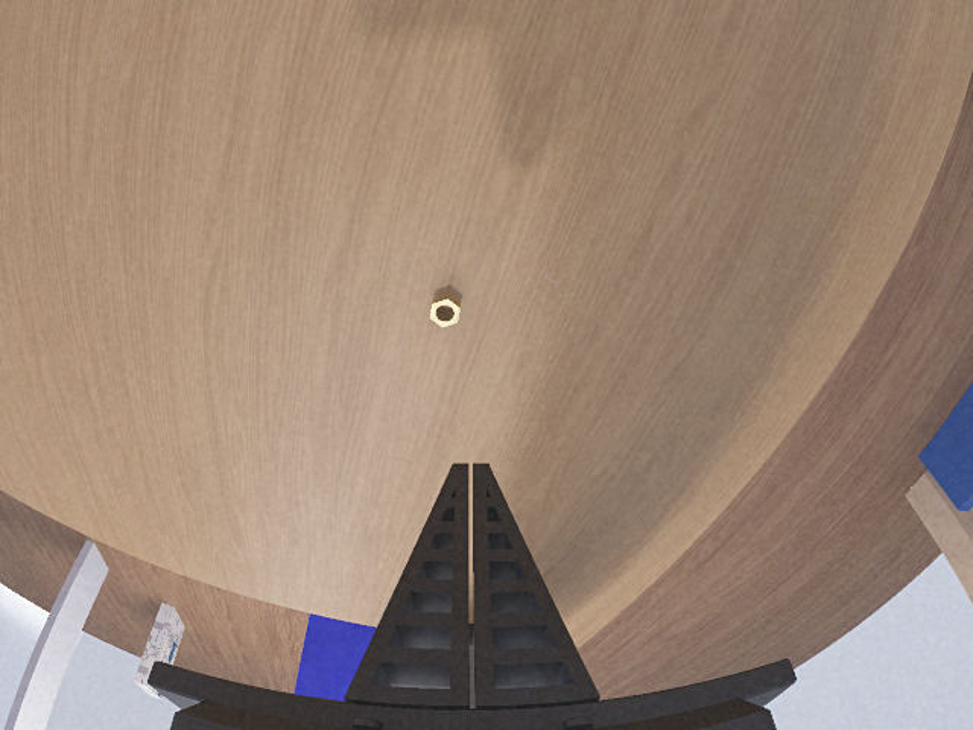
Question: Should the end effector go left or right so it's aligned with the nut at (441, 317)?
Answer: left

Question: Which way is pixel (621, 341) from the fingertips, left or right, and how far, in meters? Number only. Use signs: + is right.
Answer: 0.075

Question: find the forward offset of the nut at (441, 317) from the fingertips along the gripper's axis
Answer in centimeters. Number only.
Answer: 10.4

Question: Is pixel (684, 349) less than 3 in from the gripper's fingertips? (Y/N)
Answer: N.

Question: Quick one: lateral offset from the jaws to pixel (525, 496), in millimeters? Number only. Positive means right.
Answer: 32

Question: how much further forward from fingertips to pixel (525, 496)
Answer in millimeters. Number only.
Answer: 114

